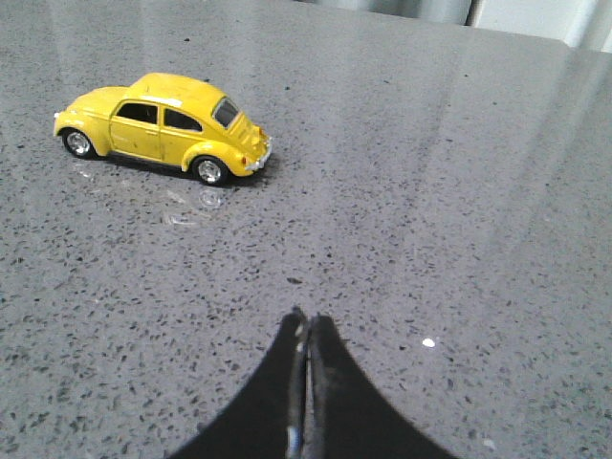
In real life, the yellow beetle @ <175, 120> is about four inches long.
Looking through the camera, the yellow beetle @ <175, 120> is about nine inches away.
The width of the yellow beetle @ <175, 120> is two inches.
